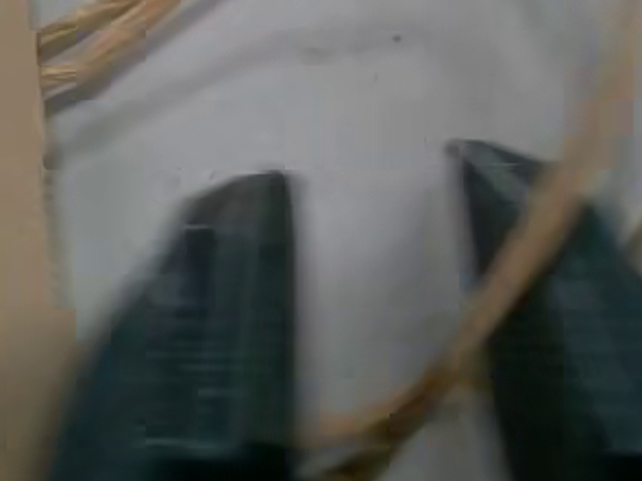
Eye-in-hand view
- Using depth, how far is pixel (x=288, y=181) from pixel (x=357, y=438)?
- 2.8 centimetres.
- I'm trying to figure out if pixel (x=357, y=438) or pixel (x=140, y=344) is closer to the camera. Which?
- Pixel (x=140, y=344).
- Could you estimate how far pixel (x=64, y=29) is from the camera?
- 12.5 centimetres.
